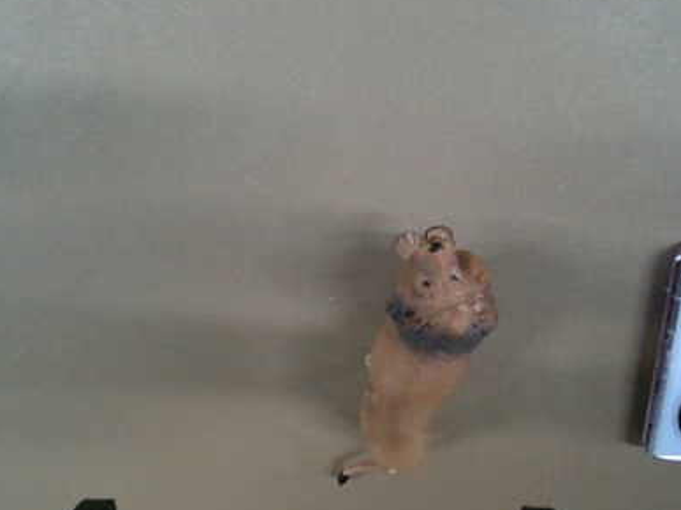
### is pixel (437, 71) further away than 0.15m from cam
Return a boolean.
true

